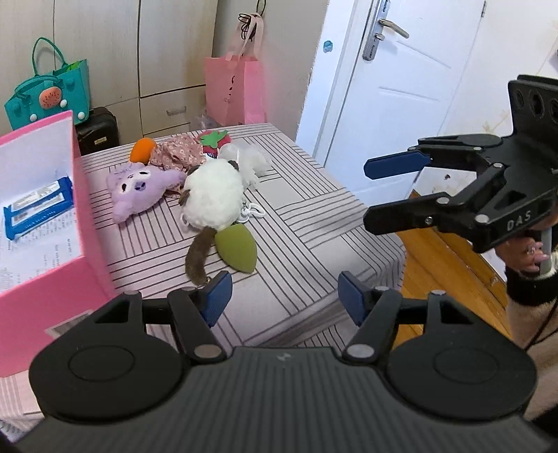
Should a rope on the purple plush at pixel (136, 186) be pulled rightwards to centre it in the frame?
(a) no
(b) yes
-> (b)
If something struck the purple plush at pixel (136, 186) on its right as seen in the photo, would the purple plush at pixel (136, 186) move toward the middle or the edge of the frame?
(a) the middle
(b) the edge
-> (b)
